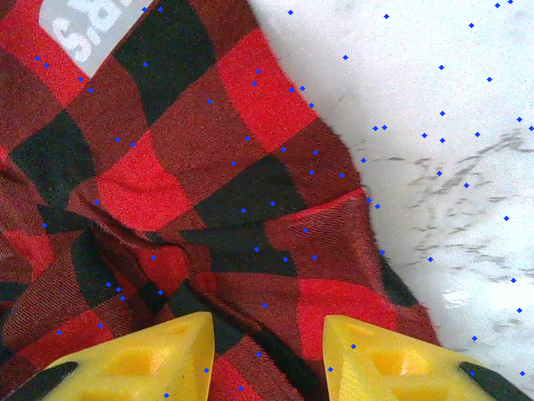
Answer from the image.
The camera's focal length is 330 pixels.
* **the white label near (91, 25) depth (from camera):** 5.3 inches
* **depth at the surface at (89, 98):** 5.6 inches
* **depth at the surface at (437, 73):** 3.8 inches
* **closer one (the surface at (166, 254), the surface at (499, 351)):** the surface at (499, 351)
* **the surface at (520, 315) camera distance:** 4.2 inches
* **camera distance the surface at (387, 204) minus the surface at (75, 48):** -1.0 inches
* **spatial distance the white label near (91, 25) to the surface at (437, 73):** 5.3 inches
